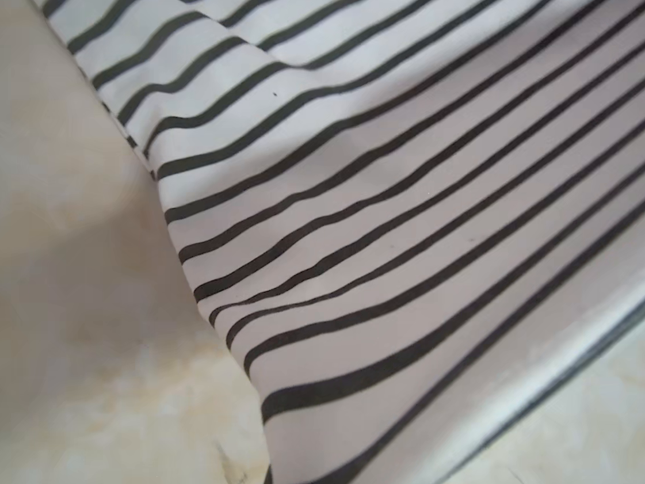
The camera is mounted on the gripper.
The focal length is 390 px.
the spot at pixel [119, 166] z-depth: 17.2 centimetres.
depth to the spot at pixel [305, 112]: 17.6 centimetres.
camera range to the spot at pixel [151, 258]: 17.1 centimetres.
measured distance the spot at pixel [253, 175] to the spot at pixel [151, 258]: 5.9 centimetres.
the spot at pixel [253, 175] distance from viewpoint: 16.9 centimetres.
range to the spot at pixel [152, 225]: 17.2 centimetres.
